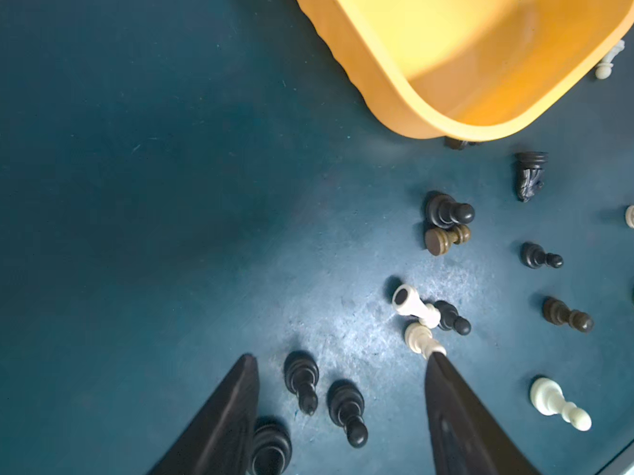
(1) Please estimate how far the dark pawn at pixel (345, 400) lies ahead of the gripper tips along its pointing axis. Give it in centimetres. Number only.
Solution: 4.9
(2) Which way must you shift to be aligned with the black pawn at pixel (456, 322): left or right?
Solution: right
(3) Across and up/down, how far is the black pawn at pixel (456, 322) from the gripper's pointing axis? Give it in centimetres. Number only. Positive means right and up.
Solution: [6.7, -5.6]
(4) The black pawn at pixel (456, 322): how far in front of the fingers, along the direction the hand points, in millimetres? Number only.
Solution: 72
